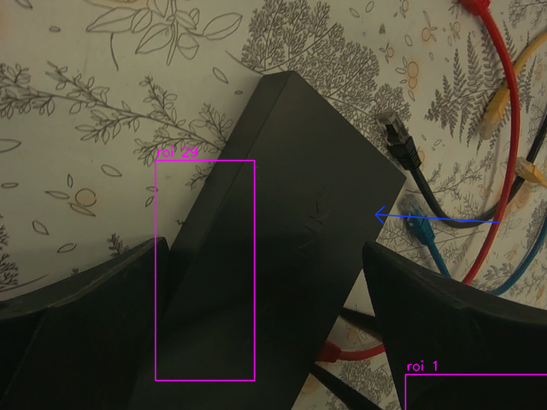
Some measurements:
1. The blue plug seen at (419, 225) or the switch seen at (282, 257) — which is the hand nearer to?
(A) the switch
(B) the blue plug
A
